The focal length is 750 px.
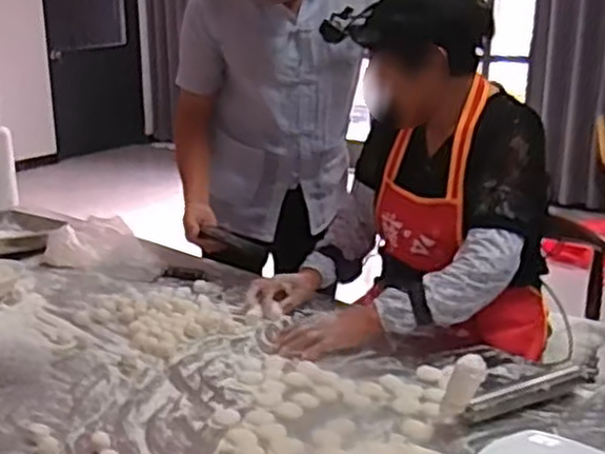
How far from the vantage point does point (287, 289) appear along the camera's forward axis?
54.74 inches

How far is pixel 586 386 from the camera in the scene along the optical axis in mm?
1153

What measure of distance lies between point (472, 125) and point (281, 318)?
0.46m

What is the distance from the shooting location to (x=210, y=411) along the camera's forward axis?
1.07m

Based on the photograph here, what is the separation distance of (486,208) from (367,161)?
301mm

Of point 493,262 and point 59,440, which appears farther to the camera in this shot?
point 493,262

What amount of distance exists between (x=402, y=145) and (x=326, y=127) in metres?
0.24

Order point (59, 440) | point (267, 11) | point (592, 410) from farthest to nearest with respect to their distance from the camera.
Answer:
point (267, 11), point (592, 410), point (59, 440)

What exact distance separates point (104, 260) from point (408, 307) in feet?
2.25

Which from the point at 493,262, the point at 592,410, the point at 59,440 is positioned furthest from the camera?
the point at 493,262

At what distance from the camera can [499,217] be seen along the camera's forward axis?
1.25m

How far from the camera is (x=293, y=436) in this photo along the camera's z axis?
1.01 meters

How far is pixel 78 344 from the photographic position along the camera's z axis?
124.6 cm

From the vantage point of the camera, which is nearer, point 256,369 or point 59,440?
point 59,440

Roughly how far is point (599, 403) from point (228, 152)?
900mm

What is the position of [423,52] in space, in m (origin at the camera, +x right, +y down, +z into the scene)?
(0.200, -0.297, 1.339)

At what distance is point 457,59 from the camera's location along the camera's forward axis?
134.4cm

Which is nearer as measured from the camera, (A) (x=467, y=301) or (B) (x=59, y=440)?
(B) (x=59, y=440)

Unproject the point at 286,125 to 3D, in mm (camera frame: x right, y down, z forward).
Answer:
(-37, -214, 1614)

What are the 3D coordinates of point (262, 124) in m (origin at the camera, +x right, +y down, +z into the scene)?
(-0.089, -0.219, 1.629)

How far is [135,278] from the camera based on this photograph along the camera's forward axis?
1.51 meters

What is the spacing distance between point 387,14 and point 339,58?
283 mm

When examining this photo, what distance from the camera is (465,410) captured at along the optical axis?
1.05 m
